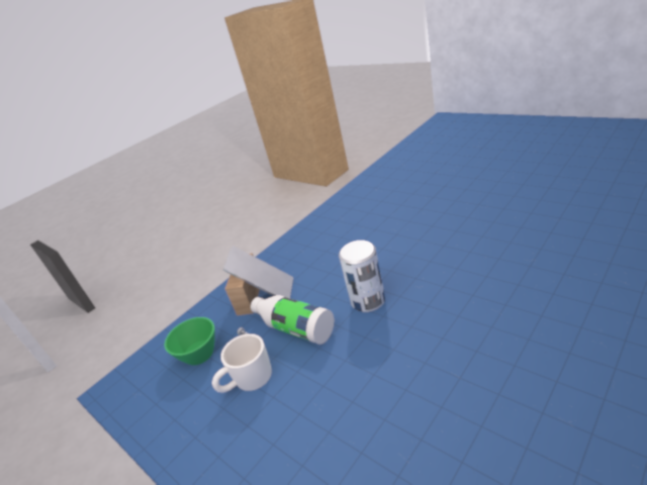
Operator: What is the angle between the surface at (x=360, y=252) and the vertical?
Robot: 90 deg
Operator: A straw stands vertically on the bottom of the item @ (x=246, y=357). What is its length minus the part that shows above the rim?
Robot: 2 in
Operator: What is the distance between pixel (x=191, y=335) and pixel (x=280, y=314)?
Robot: 7 in
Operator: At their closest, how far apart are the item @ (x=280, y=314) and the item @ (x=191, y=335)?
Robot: 3 in
